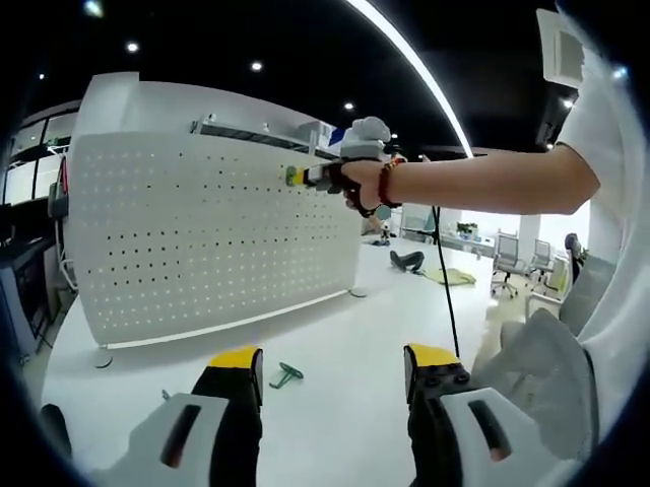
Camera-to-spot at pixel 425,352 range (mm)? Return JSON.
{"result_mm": 92}
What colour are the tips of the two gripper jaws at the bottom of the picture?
The tips of the gripper jaws are yellow.
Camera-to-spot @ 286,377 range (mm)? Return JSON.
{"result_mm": 284}
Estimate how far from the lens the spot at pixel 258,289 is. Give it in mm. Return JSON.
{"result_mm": 437}
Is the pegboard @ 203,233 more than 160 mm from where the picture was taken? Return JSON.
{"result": true}
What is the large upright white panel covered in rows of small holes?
It is a pegboard.
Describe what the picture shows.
In an office-like room, a person's arm reaches toward a white board with a hand-held device, while a gripper's two jaws show at the bottom above a white tabletop.
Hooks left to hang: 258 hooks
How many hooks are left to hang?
258 hooks
